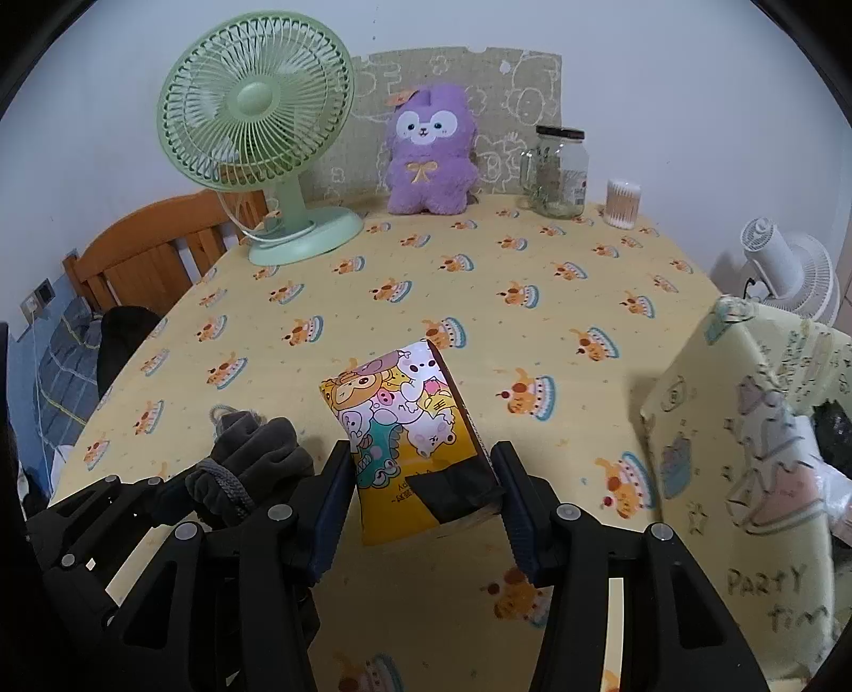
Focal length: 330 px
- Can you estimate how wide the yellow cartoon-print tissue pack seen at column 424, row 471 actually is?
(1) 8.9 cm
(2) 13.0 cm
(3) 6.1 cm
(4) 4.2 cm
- (4)
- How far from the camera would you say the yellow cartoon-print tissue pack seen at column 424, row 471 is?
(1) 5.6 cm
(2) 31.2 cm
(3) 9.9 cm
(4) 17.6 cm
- (3)
